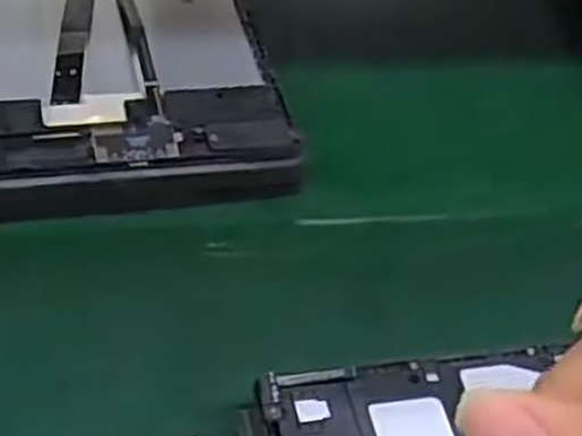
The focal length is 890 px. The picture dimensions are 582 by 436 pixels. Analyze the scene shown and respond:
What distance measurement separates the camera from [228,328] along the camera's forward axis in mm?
367

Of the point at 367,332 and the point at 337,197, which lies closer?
the point at 367,332

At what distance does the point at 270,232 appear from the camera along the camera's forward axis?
0.399m

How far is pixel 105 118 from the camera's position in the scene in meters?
0.397

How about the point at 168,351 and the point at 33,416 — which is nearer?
the point at 33,416

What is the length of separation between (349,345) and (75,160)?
140 millimetres

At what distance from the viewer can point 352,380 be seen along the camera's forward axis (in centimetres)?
32.6

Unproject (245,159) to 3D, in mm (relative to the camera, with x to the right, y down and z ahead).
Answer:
(-21, -26, 402)

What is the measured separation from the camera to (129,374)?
0.348 m

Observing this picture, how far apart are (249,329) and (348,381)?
58mm

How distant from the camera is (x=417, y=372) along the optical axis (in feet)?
1.098

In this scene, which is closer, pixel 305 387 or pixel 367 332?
pixel 305 387

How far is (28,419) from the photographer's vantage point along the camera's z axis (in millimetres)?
323

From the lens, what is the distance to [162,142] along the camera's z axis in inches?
15.47

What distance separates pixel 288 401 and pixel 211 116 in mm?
150

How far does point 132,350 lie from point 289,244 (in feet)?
0.282

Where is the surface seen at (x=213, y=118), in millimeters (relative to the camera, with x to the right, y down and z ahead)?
(-36, -46, 408)

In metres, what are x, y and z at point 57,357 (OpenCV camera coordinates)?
(-0.093, 0.056, 0.343)

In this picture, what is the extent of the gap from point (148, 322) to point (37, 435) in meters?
0.068

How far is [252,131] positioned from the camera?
406 mm

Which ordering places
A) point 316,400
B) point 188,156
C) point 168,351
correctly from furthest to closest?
point 188,156 → point 168,351 → point 316,400

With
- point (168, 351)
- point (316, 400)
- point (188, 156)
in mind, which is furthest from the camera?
point (188, 156)

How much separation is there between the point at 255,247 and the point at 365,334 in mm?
61
